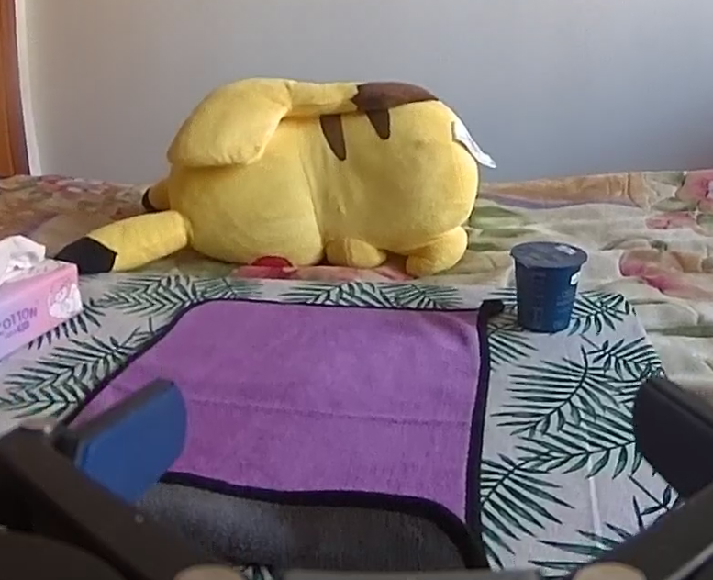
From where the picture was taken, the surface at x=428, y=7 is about 62.9 in away.
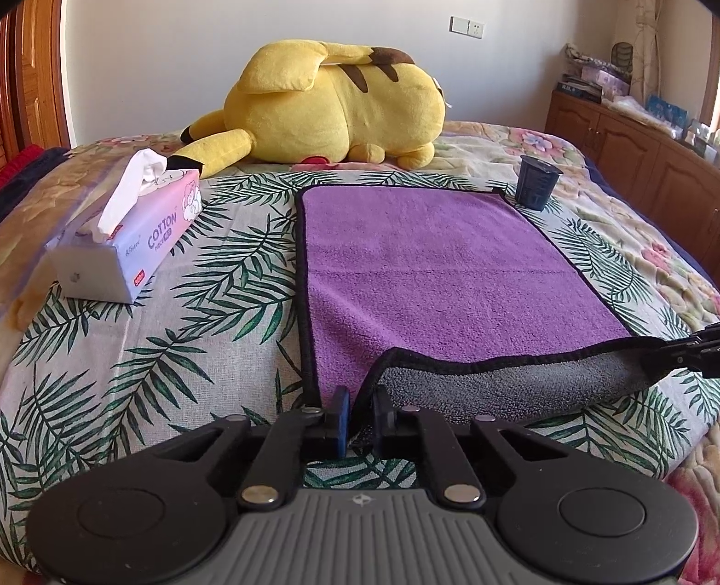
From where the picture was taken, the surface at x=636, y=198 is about 40.5 in away.
